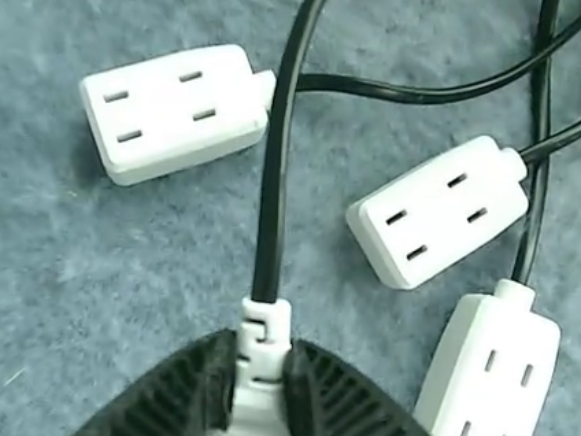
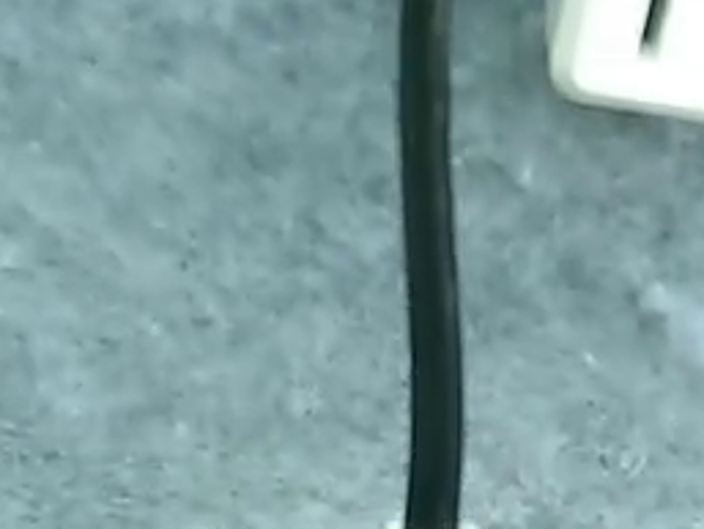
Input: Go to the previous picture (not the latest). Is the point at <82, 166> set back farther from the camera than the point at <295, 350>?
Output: yes
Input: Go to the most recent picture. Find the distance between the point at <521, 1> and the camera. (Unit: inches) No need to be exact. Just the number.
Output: 5
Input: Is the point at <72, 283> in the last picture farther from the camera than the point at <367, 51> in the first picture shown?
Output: no
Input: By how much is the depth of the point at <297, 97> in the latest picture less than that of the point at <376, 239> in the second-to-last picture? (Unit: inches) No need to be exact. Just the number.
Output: 1
